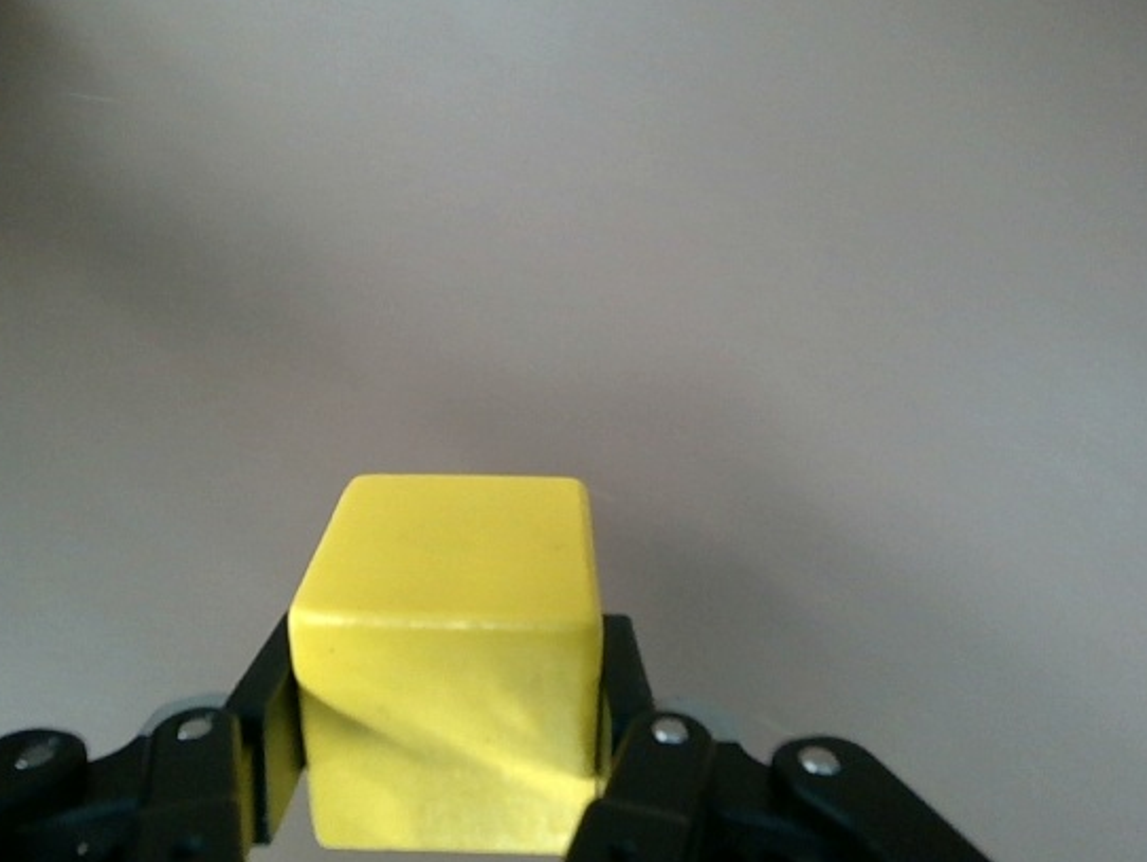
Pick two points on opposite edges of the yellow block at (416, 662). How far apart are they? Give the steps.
Actual size ≈ 5.1 cm
Edges: (294, 660), (598, 666)
Size in pixels = √((598 - 294)² + (666 - 660)²) = 304 px
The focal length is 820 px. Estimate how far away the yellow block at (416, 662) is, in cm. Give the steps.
Distance from the camera = focal length × actual size / size in pixels = 820 × 5.1 / 304 = 13.8 cm
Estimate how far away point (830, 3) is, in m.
0.31
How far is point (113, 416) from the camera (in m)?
0.37
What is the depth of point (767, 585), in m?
0.35
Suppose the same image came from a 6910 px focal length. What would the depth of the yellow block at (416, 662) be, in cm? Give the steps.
Distance from the camera = focal length × actual size / size in pixels = 6910 × 5.1 / 304 = 115.9 cm
